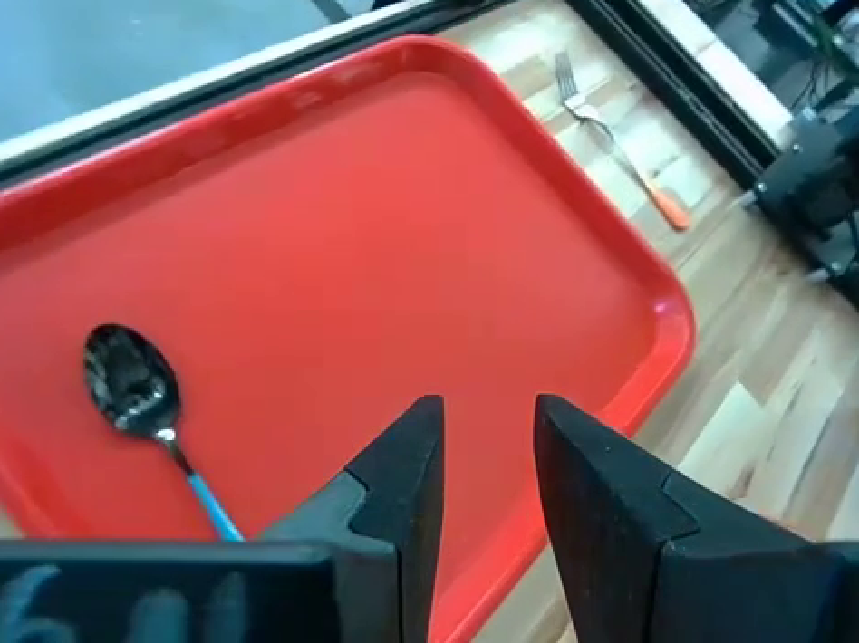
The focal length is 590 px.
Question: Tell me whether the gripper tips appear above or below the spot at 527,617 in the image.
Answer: above

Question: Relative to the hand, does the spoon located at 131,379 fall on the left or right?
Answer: left

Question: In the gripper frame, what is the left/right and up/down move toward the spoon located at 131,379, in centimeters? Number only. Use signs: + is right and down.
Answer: (-17.5, 7.8)

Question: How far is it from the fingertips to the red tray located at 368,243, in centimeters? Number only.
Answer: 32.8

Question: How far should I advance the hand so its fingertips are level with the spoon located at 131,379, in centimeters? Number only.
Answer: 18.2

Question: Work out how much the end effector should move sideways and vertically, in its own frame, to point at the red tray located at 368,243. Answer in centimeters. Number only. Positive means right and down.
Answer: (-6.4, 3.6)

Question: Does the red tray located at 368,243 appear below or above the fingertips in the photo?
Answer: above

